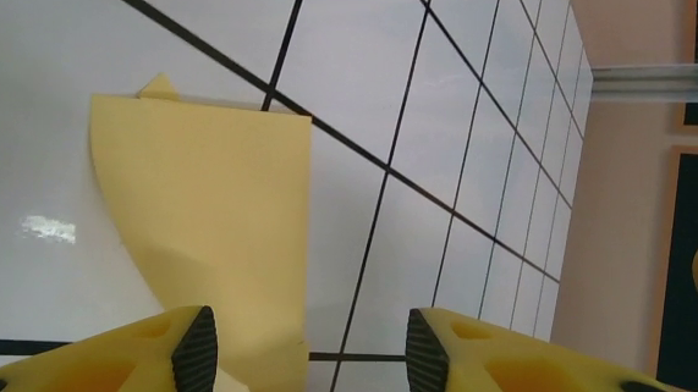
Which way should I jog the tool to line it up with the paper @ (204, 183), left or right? left
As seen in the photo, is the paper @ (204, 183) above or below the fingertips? above
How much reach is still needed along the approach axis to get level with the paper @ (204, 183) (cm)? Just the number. 7.5
